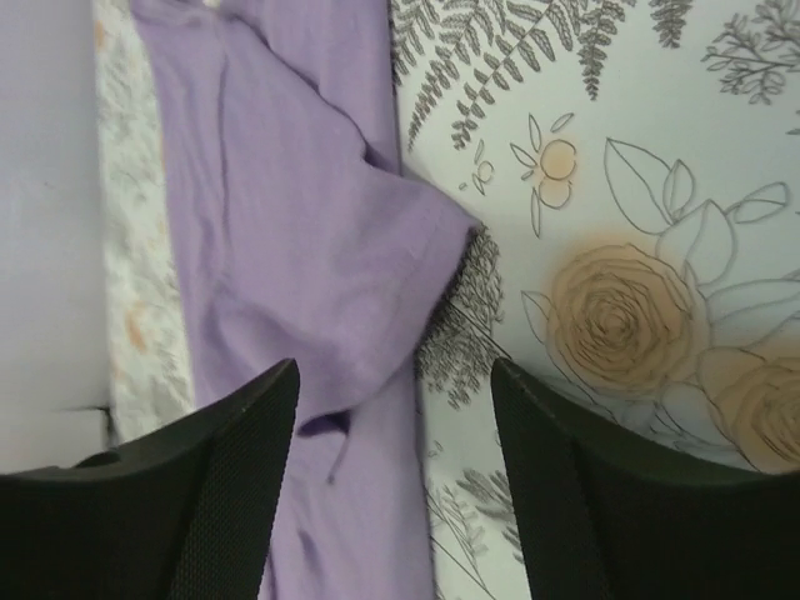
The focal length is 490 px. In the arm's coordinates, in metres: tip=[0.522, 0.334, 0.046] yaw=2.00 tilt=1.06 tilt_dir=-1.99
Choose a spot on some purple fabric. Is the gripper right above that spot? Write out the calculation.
Purple fabric: pixel (315, 256)
Where the gripper would land: (456, 354)
Error right in the picture ≈ -0.071 m
Error up in the picture ≈ 0.030 m
Picture right, in the arm's axes = (cos(yaw), sin(yaw)) = (cos(2.00), sin(2.00)) = (-0.416, 0.909)
Picture up, in the arm's axes = (-sin(yaw), cos(yaw)) = (-0.909, -0.416)
Move = error right * picture right + error up * picture up = -0.071 * (-0.416, 0.909) + 0.030 * (-0.909, -0.416) = (0.002, -0.077) m
New position = tip + move = (0.522, 0.334) + (0.002, -0.077) = (0.524, 0.257) m
Length of the move = sqrt(0.002^2 + (-0.077)^2) = 0.077 m
Lined up (within 0.02 m)? 0.077 >= 0.02, so no
